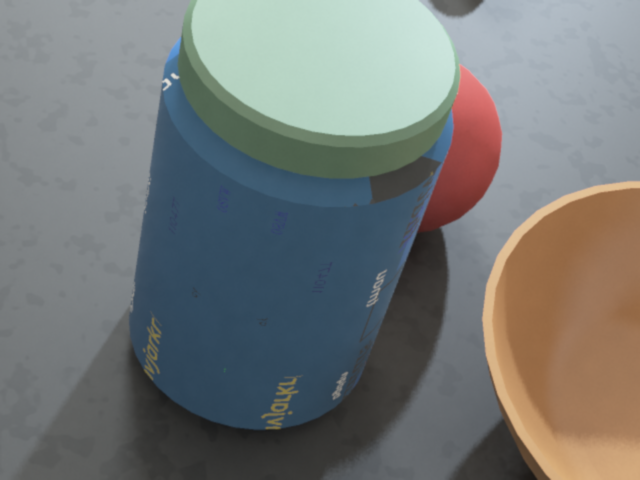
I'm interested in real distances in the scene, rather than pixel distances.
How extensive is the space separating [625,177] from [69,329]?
9.22 inches

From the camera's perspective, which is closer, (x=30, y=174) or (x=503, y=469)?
(x=503, y=469)

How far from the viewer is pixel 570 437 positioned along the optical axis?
0.415m

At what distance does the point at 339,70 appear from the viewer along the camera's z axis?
320 millimetres

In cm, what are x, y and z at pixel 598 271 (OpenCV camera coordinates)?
(9.7, 1.1, 44.4)

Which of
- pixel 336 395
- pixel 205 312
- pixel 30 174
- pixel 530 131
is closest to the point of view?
pixel 205 312

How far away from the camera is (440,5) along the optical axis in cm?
56.2

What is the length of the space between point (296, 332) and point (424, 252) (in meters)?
0.118

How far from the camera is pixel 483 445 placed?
412mm

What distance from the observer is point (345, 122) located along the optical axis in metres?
0.308

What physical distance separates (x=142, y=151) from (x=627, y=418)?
0.197m

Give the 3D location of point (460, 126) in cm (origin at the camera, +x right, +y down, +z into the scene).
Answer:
(4.7, -3.8, 42.6)

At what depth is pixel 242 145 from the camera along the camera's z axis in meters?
0.311

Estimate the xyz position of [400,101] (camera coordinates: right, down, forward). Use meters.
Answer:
(0.020, -0.035, 0.317)

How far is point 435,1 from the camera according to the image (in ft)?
1.847

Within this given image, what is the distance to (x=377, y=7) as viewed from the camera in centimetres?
34.0

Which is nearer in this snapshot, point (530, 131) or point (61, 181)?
point (61, 181)

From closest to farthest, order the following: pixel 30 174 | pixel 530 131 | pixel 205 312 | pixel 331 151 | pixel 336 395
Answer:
pixel 331 151 → pixel 205 312 → pixel 336 395 → pixel 30 174 → pixel 530 131

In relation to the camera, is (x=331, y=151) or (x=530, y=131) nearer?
(x=331, y=151)

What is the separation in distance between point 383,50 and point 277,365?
0.098m

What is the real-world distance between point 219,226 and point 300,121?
0.041 m

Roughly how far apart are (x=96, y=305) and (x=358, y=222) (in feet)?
0.421

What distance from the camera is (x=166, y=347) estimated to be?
37.9cm
